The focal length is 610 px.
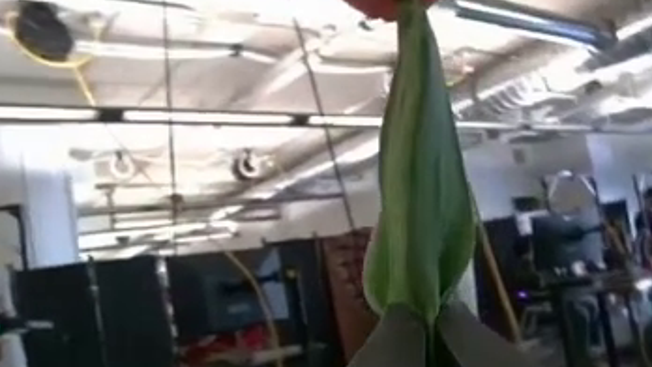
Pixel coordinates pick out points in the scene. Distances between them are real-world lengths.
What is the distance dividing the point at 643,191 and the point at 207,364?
3957 mm

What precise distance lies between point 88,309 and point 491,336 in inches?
141.15

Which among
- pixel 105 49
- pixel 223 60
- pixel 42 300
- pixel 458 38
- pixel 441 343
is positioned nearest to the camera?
pixel 441 343

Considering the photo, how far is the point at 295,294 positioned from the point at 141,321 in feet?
3.624

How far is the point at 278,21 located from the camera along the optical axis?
3989mm

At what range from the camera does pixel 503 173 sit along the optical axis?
5341 millimetres

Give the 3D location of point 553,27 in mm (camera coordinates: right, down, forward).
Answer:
(1574, -1078, 4129)

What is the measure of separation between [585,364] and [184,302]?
295.0 cm

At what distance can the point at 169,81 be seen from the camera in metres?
4.277

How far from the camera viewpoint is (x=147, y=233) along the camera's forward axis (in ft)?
15.556

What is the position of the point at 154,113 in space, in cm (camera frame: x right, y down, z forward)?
(-93.3, -38.0, 348.0)

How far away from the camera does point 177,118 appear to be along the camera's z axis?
11.646 ft

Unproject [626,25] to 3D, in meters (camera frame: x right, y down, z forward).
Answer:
(2.219, -1.169, 4.356)

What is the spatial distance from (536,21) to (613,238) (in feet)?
5.256

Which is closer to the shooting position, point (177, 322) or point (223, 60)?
point (177, 322)

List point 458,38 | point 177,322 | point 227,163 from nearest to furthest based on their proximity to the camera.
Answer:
point 177,322 < point 458,38 < point 227,163

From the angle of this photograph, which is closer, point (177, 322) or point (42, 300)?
point (177, 322)

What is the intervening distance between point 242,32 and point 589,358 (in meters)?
3.263

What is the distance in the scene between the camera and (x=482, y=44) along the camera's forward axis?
4.868 meters

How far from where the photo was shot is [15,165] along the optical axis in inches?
154.36

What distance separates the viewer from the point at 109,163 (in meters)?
4.738

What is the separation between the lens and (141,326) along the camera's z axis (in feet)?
11.171

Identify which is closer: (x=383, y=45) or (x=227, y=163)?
(x=383, y=45)
